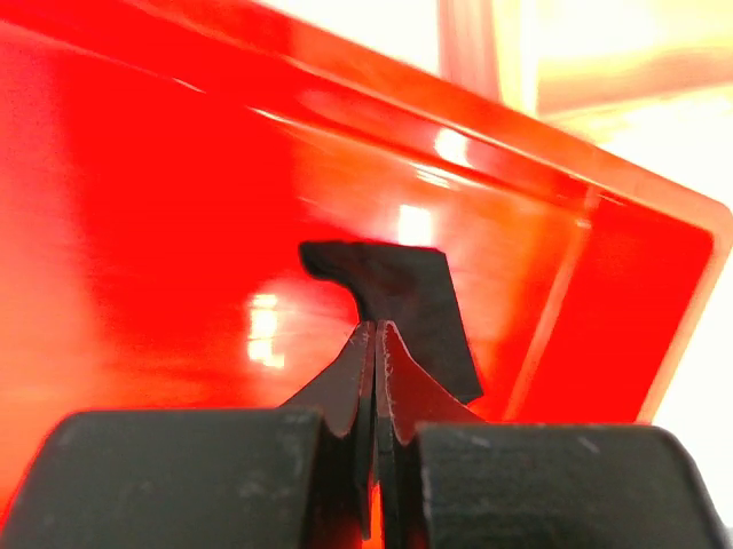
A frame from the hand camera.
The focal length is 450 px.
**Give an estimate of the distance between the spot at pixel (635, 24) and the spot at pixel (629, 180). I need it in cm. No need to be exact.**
12 centimeters

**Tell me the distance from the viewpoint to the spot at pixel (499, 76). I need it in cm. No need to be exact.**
22 centimeters

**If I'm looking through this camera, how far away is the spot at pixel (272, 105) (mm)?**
189 millimeters

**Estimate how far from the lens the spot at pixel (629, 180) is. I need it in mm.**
180 millimeters

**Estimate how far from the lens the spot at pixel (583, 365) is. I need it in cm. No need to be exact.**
25 centimeters

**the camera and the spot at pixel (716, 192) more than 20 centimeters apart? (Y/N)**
Y

